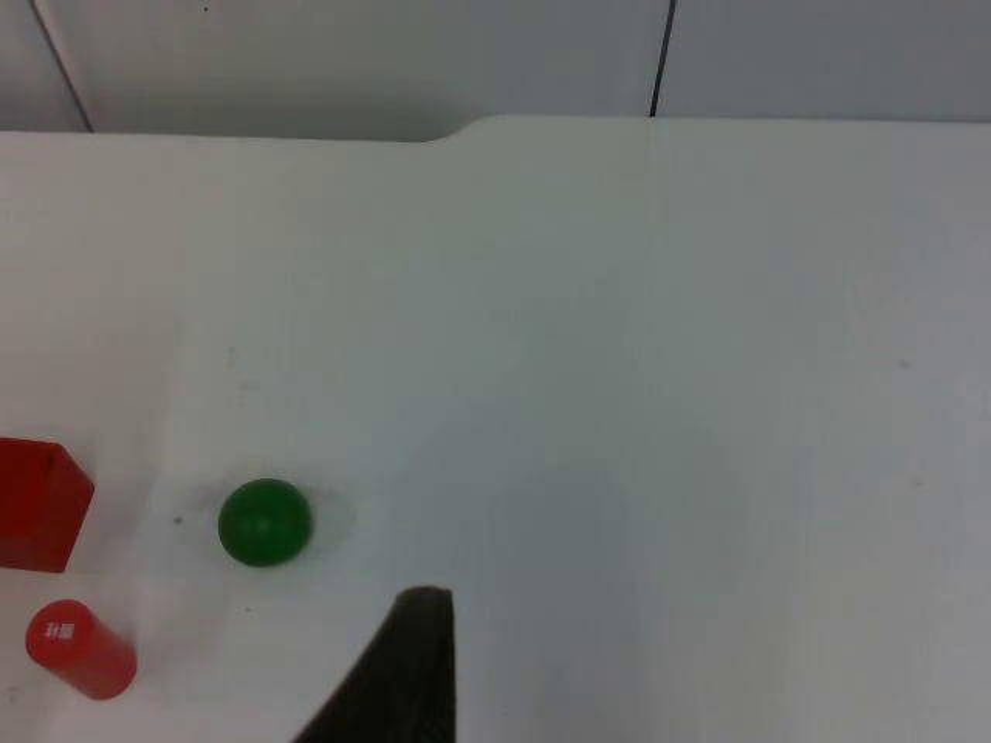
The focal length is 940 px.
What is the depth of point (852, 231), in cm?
61.5
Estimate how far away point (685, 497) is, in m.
0.507
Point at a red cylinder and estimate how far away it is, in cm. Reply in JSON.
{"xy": [70, 643], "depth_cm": 39.9}
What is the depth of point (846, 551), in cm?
49.1
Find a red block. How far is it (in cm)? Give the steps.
Location: (47, 491)
Endpoints: (47, 443), (47, 570)
Span in pixels = 570 - 443 = 127 px
True span ~ 6.5 cm
Depth = focal length * true span / span in pixels = 940 * 6.5 / 127 = 48.1 cm
